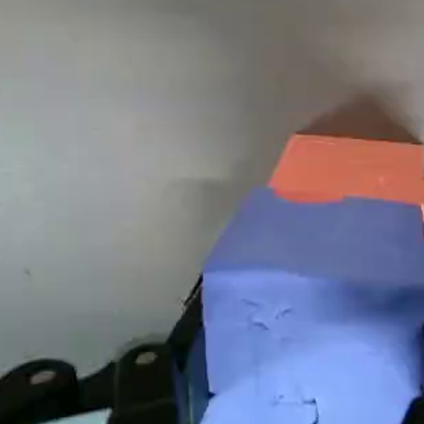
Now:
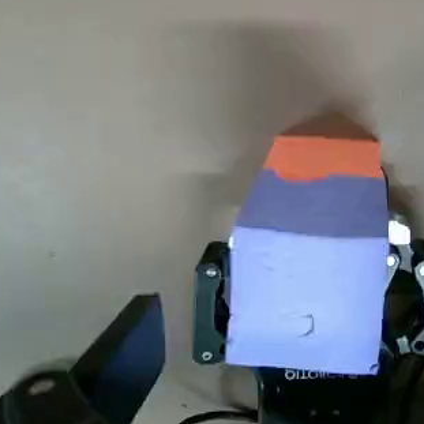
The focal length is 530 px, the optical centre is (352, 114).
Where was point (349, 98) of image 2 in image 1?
[386, 91]
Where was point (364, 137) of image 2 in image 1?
[405, 138]
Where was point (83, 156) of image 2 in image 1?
[63, 155]
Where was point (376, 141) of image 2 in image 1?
[420, 143]
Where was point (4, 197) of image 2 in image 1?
out of view
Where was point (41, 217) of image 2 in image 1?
[16, 226]
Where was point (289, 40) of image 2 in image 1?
[311, 16]
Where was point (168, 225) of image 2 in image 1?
[164, 240]
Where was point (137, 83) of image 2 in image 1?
[124, 69]
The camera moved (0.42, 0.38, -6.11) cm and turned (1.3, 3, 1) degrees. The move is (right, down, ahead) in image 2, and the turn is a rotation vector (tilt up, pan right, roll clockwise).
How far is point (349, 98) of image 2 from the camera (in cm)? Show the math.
In image 1: (386, 91)
Lens distortion: small
Corrected for the turn = (386, 91) rotated by (-1.3, -3, -1) degrees = (358, 103)
Shift in x = 358 − 349 = 9 px, too small to triangulate
Depth ≈ 29.6 cm
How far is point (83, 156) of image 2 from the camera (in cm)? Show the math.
In image 1: (63, 155)
Lens distortion: small
Corrected for the turn = (63, 155) rotated by (-1.3, -3, -1) degrees = (26, 174)
Shift in x = 26 − 83 = -57 px
Pixels from centre = 26 − 352 = -326 px
Depth = (focal length × move right − pixels from centre × move ahead) ÷ shift = (530 × 0.42 − (-326) × (-6.11)) ÷ (-57) = (222.6 − 1991.86) ÷ (-57) = -1769.26 ÷ (-57) = 31.0 cm
